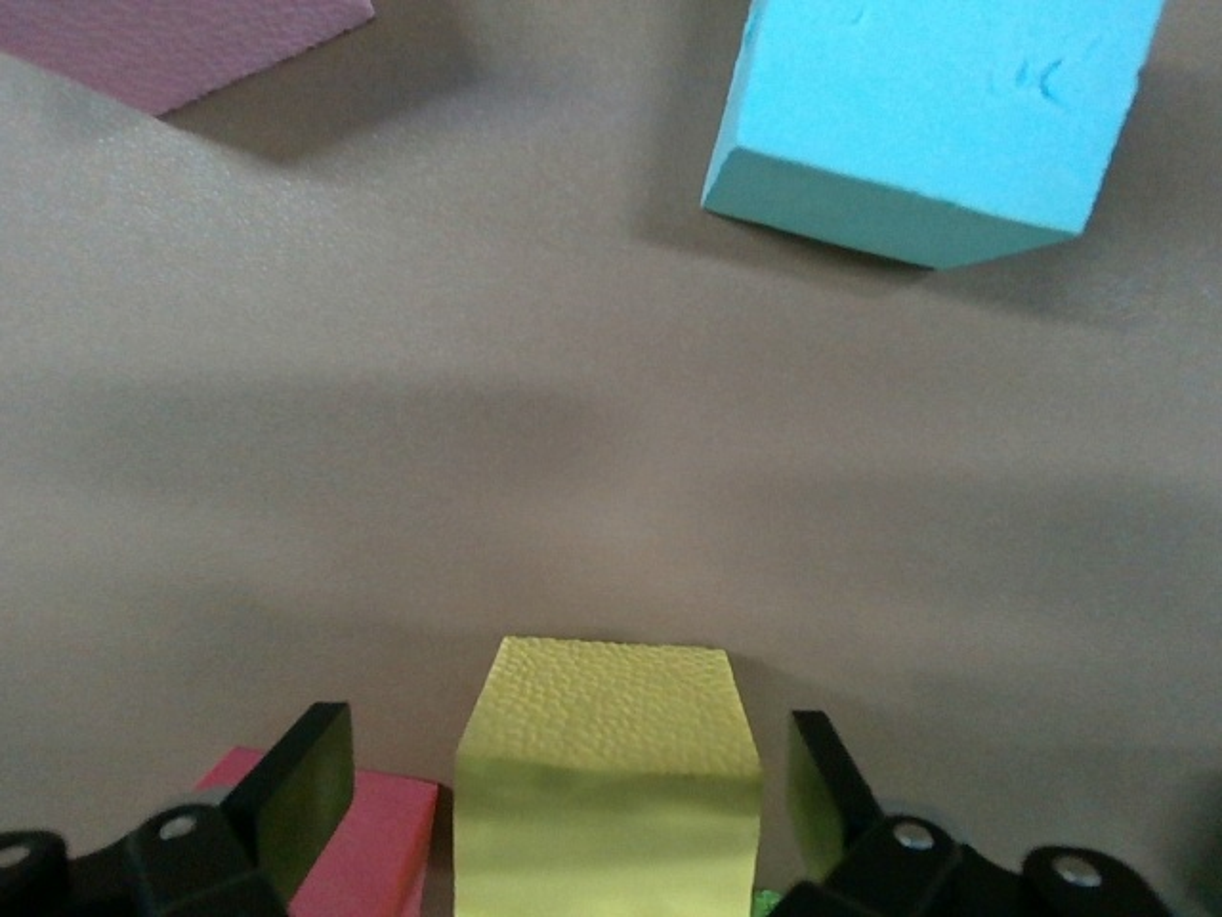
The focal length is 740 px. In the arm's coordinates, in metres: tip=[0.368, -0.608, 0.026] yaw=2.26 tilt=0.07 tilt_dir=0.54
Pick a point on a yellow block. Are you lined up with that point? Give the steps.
Yellow block: at (606, 778)
Where the gripper would land: (570, 746)
Offset right in the picture ≈ 0.008 m
Offset up in the picture ≈ 0.009 m, after correcting for the viewing angle (in raw pixels, the point is below the landing spot)
Picture right, in the arm's axes = (cos(yaw), sin(yaw)) = (cos(2.26), sin(2.26)) = (-0.636, 0.772)
Picture up, in the arm's axes = (-sin(yaw), cos(yaw)) = (-0.772, -0.636)
Move = offset right * picture right + offset up * picture up = 0.008 * (-0.636, 0.772) + 0.009 * (-0.772, -0.636) = (-0.012, 0.000) m
Goal = tip + move = (0.368, -0.608) + (-0.012, 0.000) = (0.356, -0.608) m
Distance to move = sqrt((-0.012)^2 + 0.000^2) = 0.012 m
Lined up (within 0.02 m)? 0.012 < 0.02, so yes
